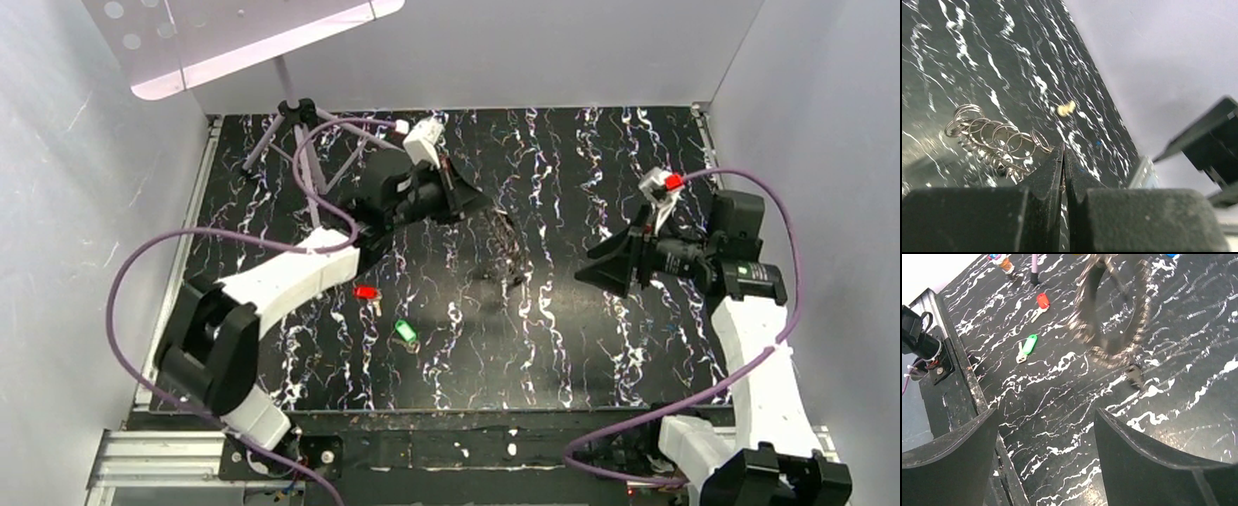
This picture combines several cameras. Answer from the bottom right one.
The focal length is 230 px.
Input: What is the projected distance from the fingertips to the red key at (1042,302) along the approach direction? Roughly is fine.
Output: It's 39 cm.
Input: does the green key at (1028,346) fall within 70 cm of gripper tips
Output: yes
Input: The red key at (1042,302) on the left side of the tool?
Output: yes
